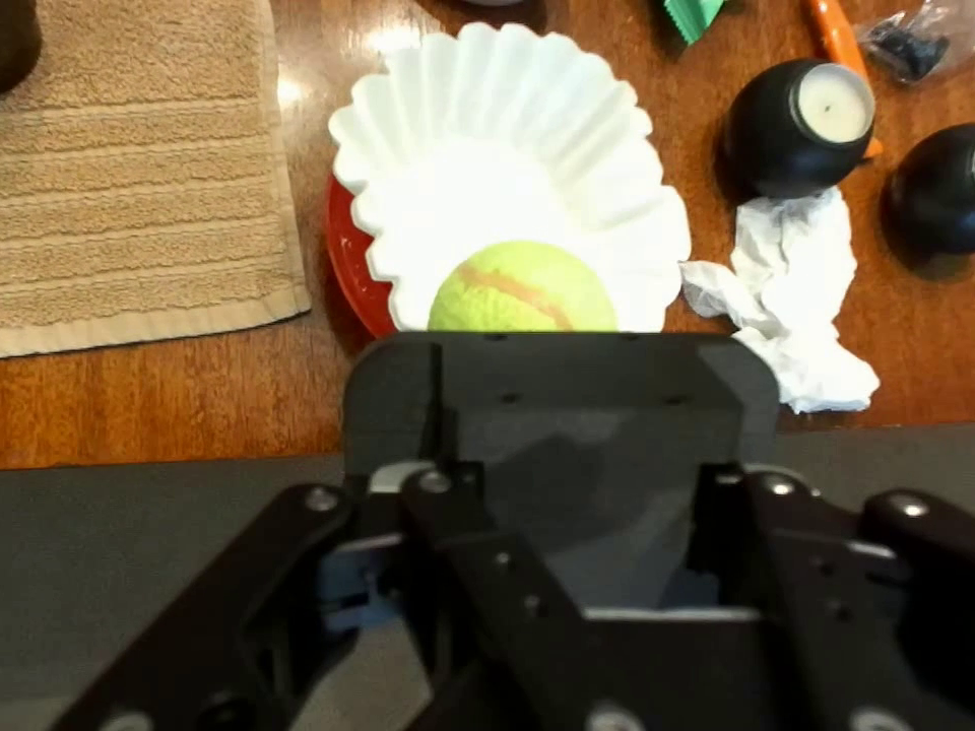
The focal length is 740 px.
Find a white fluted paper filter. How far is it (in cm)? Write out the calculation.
Pixel: (500, 122)
Endpoints: (334, 175), (662, 178)
Span in pixels = √((662 − 334)² + (178 − 175)²) = 328 px
True span ≈ 13.1 cm
Depth = focal length × true span / span in pixels = 740 × 13.1 / 328 = 29.6 cm
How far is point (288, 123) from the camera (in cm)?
35.6
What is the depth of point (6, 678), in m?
0.983
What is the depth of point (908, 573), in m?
0.114
